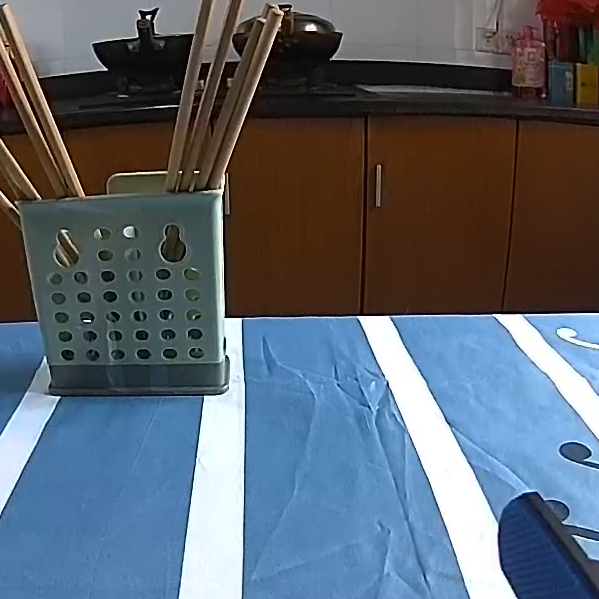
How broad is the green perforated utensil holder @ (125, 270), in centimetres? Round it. 13 centimetres.
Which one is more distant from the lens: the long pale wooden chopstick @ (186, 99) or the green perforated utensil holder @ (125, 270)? The green perforated utensil holder.
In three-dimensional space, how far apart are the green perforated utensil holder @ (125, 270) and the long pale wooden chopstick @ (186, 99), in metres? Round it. 0.12 metres.
